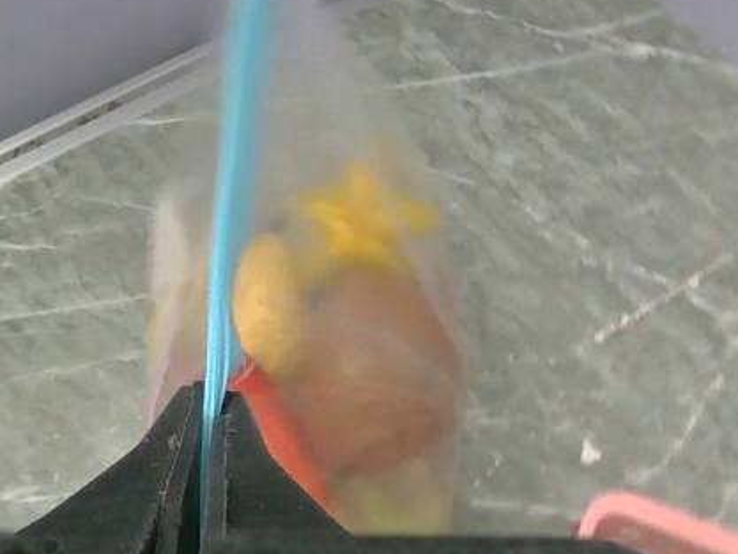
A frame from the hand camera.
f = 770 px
Query: Looking at this photo, is point <207, 528> or point <505, 425> farther from where the picture was taken?
Result: point <505, 425>
Query: Say which is more distant from the camera: point <568, 112> or point <57, 409>.
Result: point <568, 112>
Query: I'd like to know the distance between point <556, 151> and point <57, 409>.
Result: approx. 34.3 centimeters
Query: Can you tell me whether point <556, 151> or point <639, 418> is closer to the camera?
Result: point <639, 418>
Query: How far back from the lens is point <434, 361>?
Result: approx. 42.1 centimeters
Query: Measure point <639, 418> to point <505, 425>, straight line.
Result: approx. 7.2 centimeters
